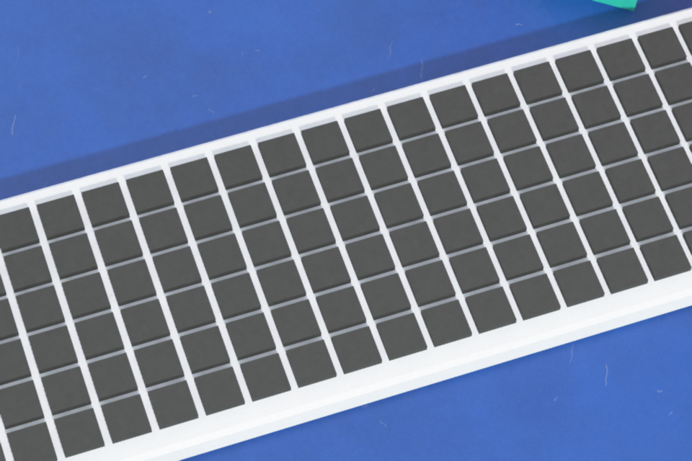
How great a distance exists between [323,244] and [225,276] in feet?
0.137

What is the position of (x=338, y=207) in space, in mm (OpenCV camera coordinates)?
(-3, -9, 979)

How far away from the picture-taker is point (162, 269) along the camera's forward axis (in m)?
0.963

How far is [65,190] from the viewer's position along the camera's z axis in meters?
0.984

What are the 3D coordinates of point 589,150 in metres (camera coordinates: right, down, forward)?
(0.101, -0.033, 0.995)

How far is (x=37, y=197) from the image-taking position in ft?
3.221

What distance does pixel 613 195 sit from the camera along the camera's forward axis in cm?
98.8

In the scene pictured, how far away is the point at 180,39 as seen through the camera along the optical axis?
40.86 inches

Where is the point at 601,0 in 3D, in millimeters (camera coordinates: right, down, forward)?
(112, -101, 1050)

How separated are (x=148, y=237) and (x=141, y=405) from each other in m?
0.075

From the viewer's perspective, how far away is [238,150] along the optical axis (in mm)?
991

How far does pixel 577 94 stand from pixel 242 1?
0.155 metres

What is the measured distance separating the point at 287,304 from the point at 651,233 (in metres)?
0.152

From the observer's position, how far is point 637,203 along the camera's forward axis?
983mm

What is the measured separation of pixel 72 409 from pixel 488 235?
7.21 inches

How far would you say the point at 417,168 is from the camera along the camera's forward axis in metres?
0.989

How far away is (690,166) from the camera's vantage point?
3.255ft

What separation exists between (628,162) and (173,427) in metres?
0.221
